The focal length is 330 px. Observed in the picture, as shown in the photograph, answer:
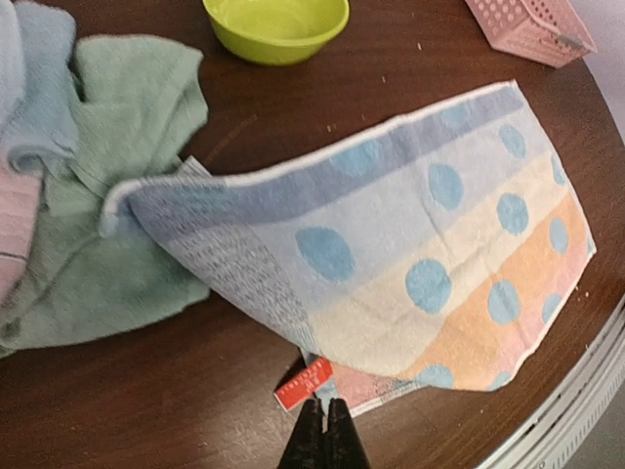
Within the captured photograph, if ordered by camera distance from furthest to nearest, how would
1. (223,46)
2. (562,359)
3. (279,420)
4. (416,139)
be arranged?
(562,359) > (416,139) > (223,46) > (279,420)

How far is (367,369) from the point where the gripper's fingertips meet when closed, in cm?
10.2

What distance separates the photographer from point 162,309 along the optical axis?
18.0 centimetres

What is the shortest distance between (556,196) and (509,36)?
0.209m

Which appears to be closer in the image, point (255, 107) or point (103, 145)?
point (103, 145)

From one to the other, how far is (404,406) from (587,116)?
554mm

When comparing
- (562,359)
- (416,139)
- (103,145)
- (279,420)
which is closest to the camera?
(103,145)

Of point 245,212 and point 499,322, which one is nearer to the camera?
point 245,212

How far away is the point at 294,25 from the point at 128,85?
15.2cm

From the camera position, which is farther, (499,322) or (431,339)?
(499,322)

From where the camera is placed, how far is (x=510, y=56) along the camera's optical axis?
35.4 centimetres

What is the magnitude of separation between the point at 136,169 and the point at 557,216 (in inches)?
16.64

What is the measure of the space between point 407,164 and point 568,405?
359 mm

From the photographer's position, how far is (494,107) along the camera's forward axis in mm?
316

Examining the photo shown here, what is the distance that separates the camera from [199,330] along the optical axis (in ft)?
0.650

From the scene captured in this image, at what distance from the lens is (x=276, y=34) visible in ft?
0.778

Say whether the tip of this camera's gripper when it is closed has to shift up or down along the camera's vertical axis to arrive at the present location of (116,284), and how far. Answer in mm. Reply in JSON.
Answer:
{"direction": "up", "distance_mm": 29}

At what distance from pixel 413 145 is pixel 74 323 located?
0.946 feet

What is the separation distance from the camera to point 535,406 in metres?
0.277

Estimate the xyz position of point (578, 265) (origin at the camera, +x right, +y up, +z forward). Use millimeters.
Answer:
(325, -26, 326)

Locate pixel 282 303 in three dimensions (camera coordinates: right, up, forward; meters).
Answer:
(-0.020, -0.031, 0.172)

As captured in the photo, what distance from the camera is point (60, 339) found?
0.157 metres

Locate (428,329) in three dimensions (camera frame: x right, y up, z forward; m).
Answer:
(0.078, -0.062, 0.224)

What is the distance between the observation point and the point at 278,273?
0.177 metres

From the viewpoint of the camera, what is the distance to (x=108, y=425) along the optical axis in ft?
0.551

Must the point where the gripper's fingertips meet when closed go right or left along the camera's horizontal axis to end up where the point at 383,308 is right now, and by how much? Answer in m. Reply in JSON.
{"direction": "right", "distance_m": 0.041}

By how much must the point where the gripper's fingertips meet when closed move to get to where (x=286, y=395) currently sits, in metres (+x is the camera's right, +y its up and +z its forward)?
(-0.024, -0.047, 0.110)
